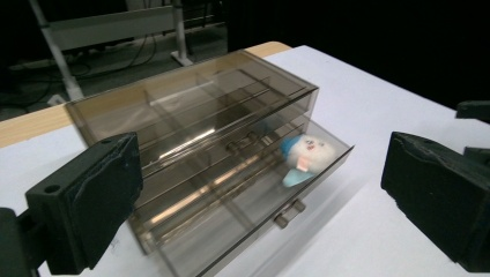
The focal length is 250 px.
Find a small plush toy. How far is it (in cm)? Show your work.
Location: (309, 152)
Edges: (287, 161), (334, 157)
Apparent size = sqrt((334 - 287)^2 + (161 - 157)^2) = 47 px
Actual size: about 5.1 cm
Depth = focal length * actual size / apparent size = 250 * 5.1 / 47 = 27.1 cm
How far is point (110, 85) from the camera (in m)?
1.616
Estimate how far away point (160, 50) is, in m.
2.047
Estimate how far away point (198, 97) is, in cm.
28.6
